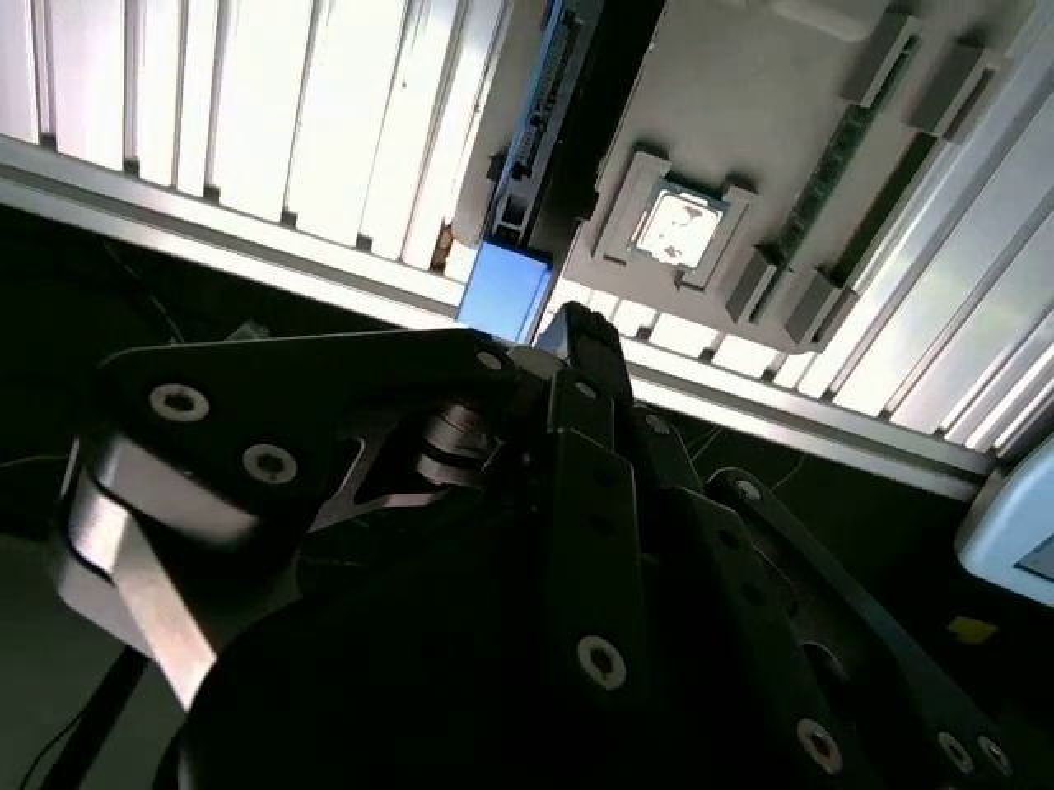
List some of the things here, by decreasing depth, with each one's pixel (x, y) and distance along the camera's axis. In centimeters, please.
white plastic device: [1005, 539]; 39.5 cm
silver CPU chip: [677, 227]; 31.4 cm

